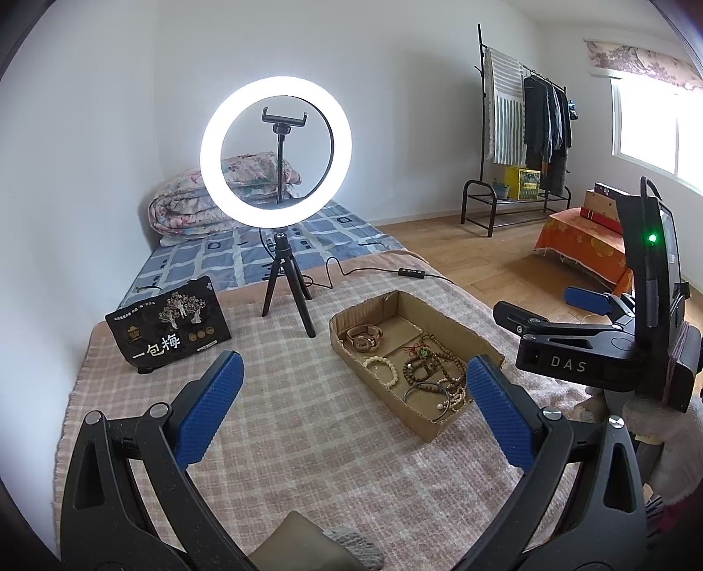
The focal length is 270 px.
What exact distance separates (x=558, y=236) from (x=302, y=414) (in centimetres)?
171.3

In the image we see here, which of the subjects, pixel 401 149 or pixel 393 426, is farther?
pixel 401 149

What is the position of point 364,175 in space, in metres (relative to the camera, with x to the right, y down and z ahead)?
(0.090, -0.717, 1.824)

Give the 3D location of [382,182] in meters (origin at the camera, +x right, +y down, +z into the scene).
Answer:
(0.222, -0.693, 1.900)

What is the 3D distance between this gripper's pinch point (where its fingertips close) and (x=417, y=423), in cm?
24.3

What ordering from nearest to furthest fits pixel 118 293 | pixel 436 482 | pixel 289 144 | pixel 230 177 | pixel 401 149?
pixel 436 482, pixel 118 293, pixel 230 177, pixel 289 144, pixel 401 149

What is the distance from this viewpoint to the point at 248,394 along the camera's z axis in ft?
1.272

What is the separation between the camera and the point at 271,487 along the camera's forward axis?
9.96 inches

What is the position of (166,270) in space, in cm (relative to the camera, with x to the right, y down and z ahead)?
(-69.6, -2.7, 84.9)

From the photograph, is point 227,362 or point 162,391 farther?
point 162,391

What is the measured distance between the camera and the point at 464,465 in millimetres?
266

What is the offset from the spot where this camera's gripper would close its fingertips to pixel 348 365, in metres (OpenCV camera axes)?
(-0.006, 0.114, 0.311)

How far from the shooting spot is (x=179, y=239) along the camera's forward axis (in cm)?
106.0

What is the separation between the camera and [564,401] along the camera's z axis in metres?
0.310

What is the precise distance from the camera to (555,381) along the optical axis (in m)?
0.355

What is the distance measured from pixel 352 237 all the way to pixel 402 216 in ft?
3.885

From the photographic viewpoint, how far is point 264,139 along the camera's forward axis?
1.447m

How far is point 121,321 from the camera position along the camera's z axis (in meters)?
0.358

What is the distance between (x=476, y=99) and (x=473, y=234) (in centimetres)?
124.8

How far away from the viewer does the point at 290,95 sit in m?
0.337

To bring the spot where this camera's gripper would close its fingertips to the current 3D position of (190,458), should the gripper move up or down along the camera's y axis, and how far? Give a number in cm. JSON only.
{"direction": "down", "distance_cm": 2.1}

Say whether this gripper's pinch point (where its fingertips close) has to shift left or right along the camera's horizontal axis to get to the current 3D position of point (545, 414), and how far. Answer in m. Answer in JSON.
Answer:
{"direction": "right", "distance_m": 0.065}

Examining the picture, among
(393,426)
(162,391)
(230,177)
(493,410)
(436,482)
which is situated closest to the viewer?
(493,410)

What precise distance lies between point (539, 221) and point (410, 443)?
103.86 inches

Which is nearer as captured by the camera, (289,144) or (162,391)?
(162,391)

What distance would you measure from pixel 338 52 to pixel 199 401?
77.32 inches

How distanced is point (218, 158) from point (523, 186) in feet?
7.488
